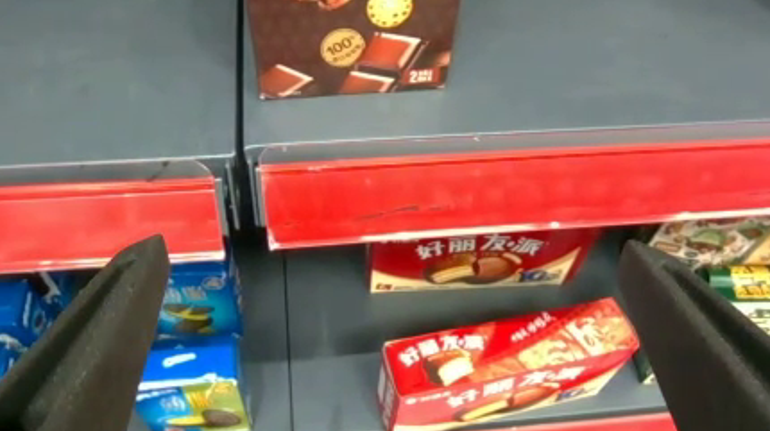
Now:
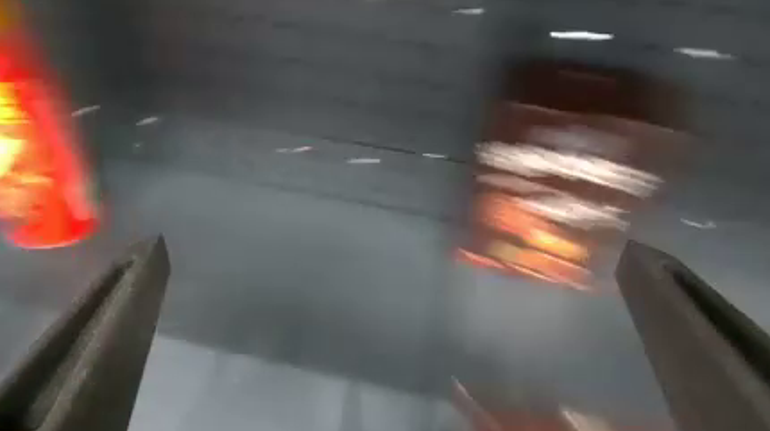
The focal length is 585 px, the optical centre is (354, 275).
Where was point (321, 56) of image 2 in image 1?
out of view
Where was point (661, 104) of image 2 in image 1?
out of view
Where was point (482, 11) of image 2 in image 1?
out of view
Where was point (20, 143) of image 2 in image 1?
out of view
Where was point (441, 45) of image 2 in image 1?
out of view
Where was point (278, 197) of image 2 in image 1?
out of view
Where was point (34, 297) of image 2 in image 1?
out of view
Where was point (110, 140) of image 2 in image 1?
out of view
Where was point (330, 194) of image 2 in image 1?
out of view
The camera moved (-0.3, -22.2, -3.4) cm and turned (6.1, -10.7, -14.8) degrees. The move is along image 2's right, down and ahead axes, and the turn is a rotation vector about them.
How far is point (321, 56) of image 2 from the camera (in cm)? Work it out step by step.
Same point in image 1: out of view, so can't triangulate
Depth ≈ 40.4 cm
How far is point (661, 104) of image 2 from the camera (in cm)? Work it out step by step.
Same point in image 1: out of view, so can't triangulate
Depth ≈ 39.9 cm
